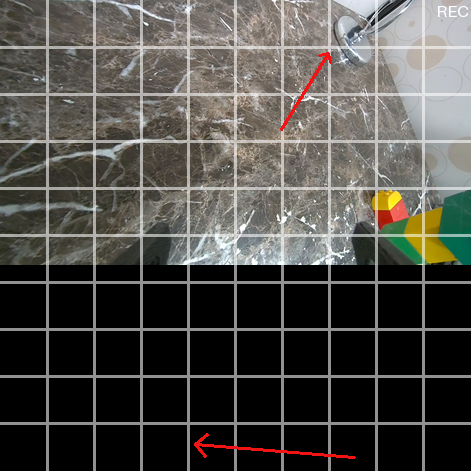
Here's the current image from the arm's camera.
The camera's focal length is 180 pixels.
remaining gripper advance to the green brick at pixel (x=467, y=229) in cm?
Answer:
3.7 cm
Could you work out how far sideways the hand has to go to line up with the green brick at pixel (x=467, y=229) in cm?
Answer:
17.1 cm to the right
